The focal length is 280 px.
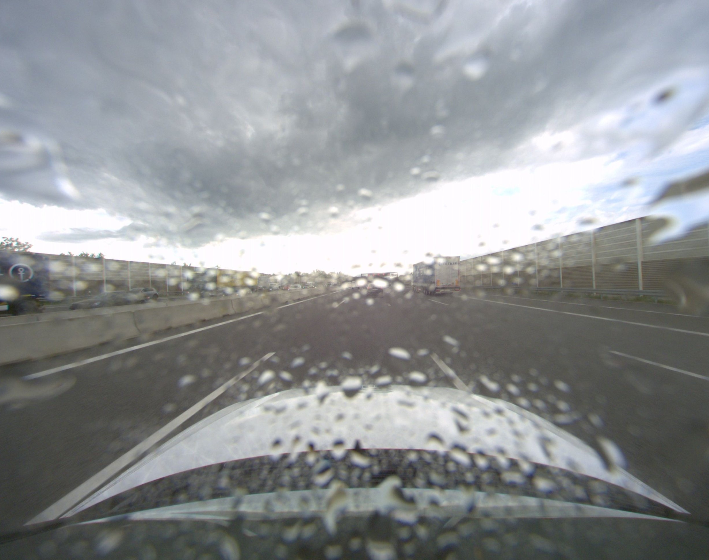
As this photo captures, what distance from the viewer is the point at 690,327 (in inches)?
309

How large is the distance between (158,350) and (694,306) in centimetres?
2342

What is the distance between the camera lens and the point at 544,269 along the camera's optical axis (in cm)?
2953

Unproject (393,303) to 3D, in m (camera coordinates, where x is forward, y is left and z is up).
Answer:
(19.54, -2.80, -1.64)

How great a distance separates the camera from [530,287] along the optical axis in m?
29.5

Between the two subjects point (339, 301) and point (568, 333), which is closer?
point (568, 333)

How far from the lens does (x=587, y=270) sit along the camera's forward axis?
23.6 meters

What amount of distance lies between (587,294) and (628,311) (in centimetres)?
1196

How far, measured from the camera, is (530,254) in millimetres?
32230

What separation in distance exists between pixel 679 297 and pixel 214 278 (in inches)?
1760

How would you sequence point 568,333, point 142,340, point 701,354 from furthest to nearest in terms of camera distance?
point 142,340, point 568,333, point 701,354

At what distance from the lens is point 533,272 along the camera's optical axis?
31570 millimetres

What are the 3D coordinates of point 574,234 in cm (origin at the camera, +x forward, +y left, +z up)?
(2515, -2048, 417)

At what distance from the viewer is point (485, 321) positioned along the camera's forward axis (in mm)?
10098

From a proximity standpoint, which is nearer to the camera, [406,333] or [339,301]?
[406,333]

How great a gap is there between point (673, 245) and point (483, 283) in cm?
2932

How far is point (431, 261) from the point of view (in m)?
29.5

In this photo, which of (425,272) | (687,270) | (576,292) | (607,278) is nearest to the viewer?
(687,270)

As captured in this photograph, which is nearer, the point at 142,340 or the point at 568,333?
the point at 568,333

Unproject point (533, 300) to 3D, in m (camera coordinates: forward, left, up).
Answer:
(19.38, -12.78, -1.43)

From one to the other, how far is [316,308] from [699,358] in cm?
1501

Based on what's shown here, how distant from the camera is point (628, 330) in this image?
25.0ft

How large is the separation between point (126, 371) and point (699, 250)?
26429 millimetres
